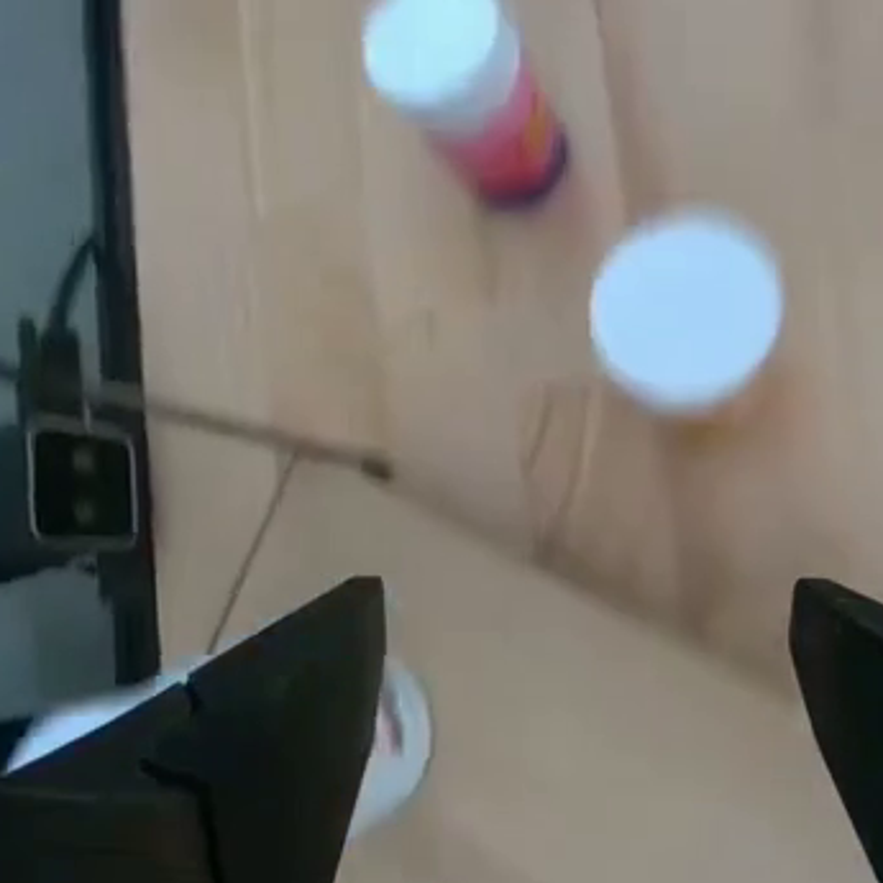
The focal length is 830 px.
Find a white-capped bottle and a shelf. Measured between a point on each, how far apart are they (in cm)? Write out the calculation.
White-capped bottle: at (682, 310), depth ≈ 19.5 cm
Shelf: at (630, 743), depth ≈ 20.8 cm
Gap in the image plane ≈ 10.6 cm
Depth gap = 20.8 - 19.5 = 1.3 cm
Distance = √(gap in the image plane² + depth gap²) = √(10.6² + 1.3²) = 10.7 cm
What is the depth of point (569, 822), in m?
0.210
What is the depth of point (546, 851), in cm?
21.1
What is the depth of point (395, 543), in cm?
23.3
